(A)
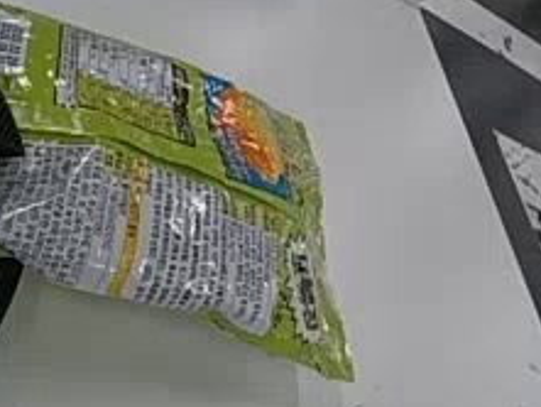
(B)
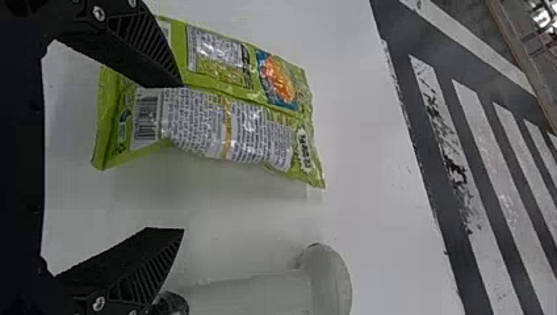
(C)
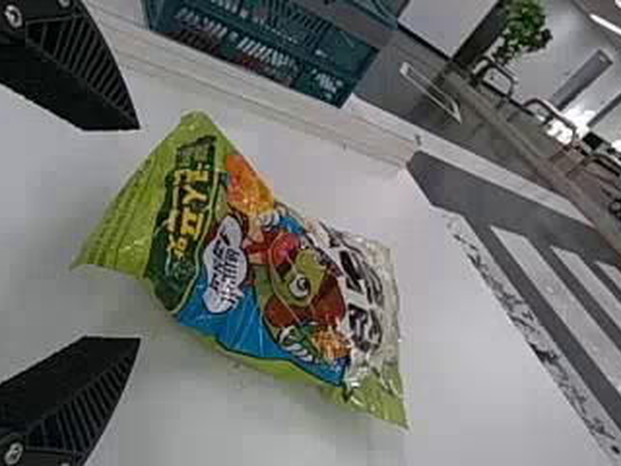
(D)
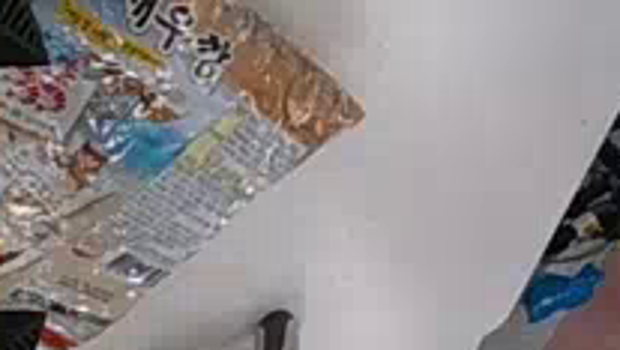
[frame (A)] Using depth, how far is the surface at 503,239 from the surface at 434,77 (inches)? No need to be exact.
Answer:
Approx. 8 in
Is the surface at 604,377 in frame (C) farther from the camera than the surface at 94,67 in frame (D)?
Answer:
Yes
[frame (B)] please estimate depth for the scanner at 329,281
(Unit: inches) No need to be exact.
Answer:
Approx. 9 in
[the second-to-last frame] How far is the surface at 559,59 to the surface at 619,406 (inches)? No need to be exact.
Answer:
Approx. 381 in
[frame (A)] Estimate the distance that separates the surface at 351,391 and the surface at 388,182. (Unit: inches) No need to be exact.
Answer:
Approx. 7 in
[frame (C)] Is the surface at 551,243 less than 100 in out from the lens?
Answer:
No
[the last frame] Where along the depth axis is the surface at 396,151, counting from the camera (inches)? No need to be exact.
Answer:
Approx. 17 in
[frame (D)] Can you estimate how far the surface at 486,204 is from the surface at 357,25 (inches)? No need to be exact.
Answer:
Approx. 9 in
